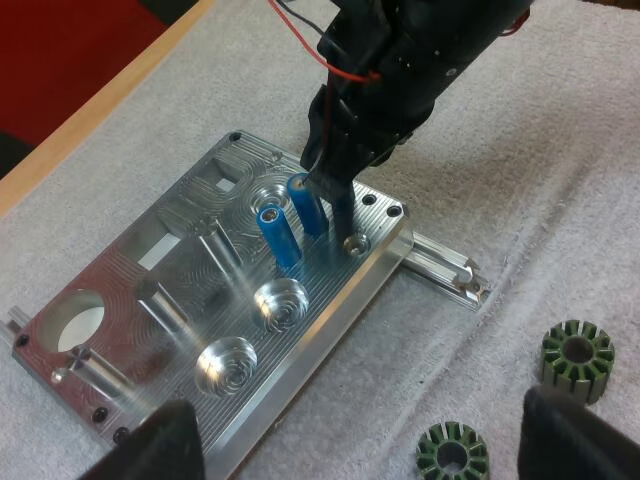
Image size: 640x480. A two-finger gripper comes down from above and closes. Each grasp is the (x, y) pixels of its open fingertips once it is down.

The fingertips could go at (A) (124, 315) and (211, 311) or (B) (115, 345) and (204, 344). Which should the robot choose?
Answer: A

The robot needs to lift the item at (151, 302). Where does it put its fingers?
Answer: [[143, 333], [191, 294]]

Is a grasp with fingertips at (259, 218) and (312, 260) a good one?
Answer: Yes

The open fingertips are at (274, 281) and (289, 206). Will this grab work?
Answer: No

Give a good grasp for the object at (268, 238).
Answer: [[273, 270], [289, 215]]

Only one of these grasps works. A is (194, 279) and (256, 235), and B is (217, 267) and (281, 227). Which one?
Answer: A

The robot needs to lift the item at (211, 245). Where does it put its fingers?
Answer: [[199, 268], [247, 239]]

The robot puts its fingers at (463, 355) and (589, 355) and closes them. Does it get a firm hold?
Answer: No

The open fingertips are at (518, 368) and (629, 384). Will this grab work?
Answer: Yes

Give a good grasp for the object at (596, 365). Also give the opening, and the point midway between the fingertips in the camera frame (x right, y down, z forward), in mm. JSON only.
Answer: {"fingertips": [[521, 358], [627, 386]], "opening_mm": 62, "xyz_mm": [150, 76, 383]}

